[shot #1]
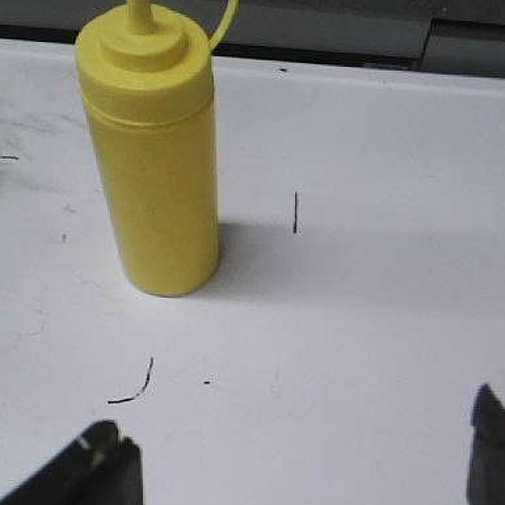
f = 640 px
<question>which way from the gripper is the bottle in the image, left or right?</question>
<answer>left</answer>
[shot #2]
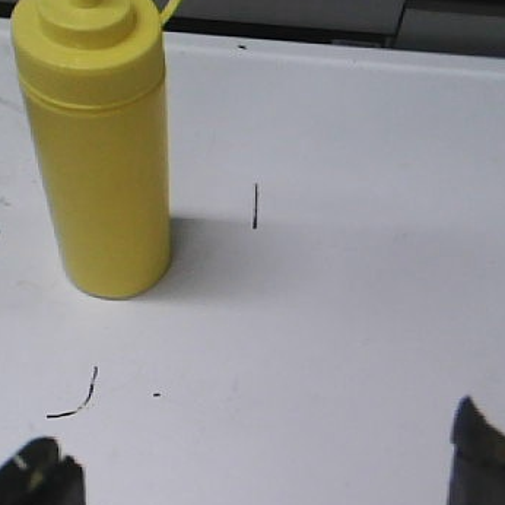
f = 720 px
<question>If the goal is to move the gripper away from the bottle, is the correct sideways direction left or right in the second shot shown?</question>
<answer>right</answer>
